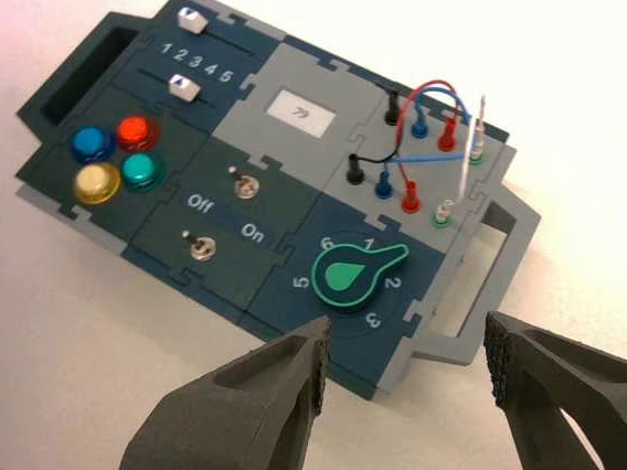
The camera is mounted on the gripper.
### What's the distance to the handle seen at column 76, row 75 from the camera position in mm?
382

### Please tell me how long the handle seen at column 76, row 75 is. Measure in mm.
125

